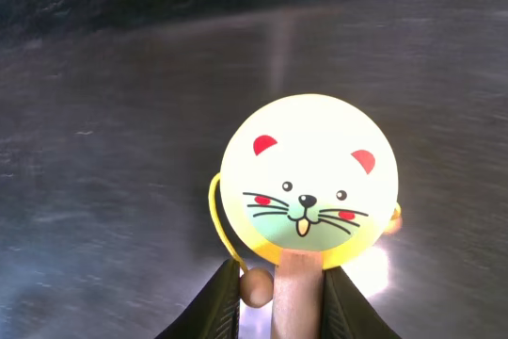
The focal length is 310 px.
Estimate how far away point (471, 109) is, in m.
0.170
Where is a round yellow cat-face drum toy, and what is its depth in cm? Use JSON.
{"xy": [308, 191], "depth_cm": 8.5}
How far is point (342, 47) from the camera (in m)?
0.165
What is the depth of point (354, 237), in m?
0.087
